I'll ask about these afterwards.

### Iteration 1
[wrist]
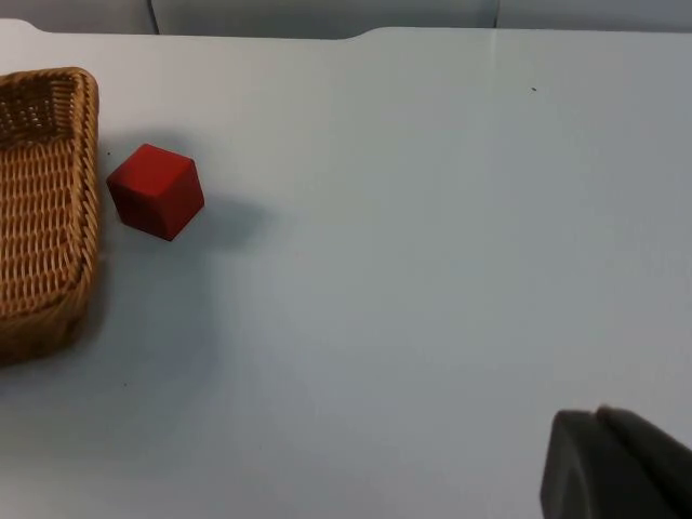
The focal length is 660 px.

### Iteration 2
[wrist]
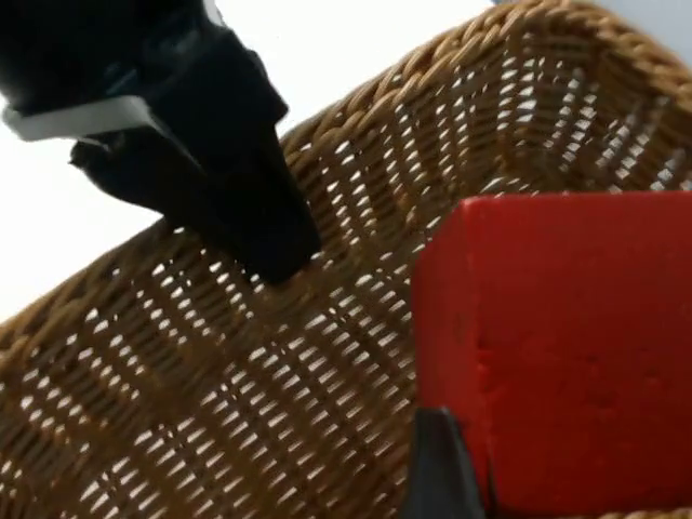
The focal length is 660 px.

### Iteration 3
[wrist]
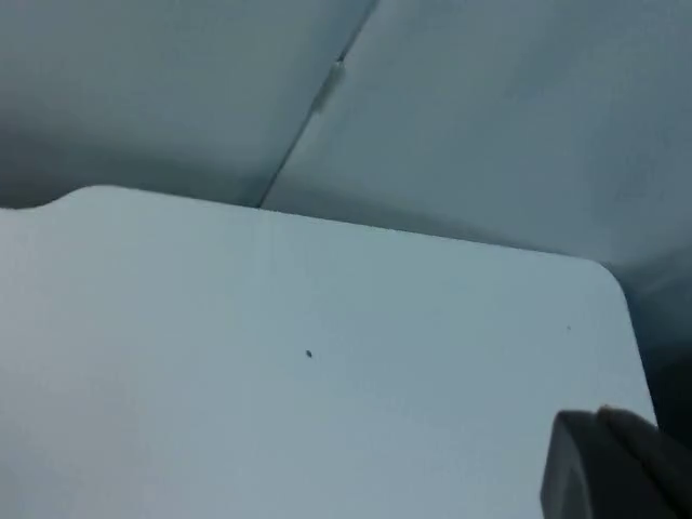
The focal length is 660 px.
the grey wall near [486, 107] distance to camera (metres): 0.457
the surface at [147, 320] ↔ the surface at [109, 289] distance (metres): 0.033
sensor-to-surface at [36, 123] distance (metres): 0.460
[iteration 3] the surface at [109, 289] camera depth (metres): 0.448
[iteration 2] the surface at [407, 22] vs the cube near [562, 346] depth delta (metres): 0.408
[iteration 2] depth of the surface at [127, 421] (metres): 0.266
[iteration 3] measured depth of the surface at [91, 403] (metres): 0.413
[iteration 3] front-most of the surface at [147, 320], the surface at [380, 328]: surface at [147, 320]
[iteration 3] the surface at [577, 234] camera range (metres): 0.599
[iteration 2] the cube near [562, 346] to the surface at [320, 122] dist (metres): 0.160
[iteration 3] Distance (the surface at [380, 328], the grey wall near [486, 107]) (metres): 0.182
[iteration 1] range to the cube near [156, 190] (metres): 0.503
